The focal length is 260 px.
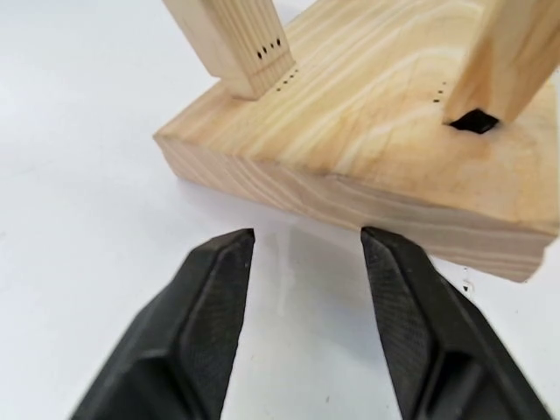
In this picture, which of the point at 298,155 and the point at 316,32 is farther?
the point at 316,32

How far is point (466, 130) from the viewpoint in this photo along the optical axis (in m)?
0.084

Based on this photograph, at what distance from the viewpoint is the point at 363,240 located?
0.276ft

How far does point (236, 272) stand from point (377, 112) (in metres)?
0.078

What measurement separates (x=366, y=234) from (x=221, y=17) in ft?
0.318

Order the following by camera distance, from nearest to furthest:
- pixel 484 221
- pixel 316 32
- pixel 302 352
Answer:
pixel 484 221 → pixel 302 352 → pixel 316 32

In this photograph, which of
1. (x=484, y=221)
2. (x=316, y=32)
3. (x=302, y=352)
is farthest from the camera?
(x=316, y=32)

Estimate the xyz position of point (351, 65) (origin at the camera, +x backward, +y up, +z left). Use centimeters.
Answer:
(-12.7, 7.6, -2.7)

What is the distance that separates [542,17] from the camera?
53 mm

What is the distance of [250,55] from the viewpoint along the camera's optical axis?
0.110 metres

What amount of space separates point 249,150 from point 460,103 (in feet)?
0.236

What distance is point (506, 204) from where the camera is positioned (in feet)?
0.225

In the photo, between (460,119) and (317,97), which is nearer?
(460,119)

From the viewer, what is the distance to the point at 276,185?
10.7 cm

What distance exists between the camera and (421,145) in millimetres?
85

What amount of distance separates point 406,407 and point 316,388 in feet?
0.123

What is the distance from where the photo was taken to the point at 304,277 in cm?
11.7

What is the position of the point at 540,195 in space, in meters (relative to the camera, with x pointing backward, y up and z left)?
(-0.068, 0.007, -0.064)

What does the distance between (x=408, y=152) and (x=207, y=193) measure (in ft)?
0.323

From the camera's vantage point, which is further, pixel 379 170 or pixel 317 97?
pixel 317 97

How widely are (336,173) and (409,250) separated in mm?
32

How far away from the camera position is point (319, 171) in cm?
8.8

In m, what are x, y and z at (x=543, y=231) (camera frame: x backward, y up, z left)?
(-0.064, -0.002, -0.061)
